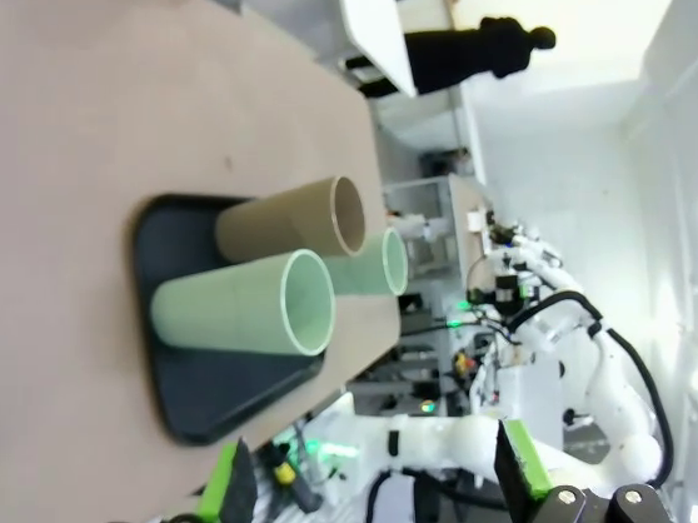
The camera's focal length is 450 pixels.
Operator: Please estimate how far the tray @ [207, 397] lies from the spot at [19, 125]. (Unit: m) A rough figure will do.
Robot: around 0.33m
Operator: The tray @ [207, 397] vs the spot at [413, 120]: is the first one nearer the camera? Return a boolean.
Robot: true
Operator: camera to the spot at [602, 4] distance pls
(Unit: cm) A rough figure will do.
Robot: around 310cm
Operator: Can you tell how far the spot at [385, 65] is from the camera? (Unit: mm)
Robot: around 1328mm
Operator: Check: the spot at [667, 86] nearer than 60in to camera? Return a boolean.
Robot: false
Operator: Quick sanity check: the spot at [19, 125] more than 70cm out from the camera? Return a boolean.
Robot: false
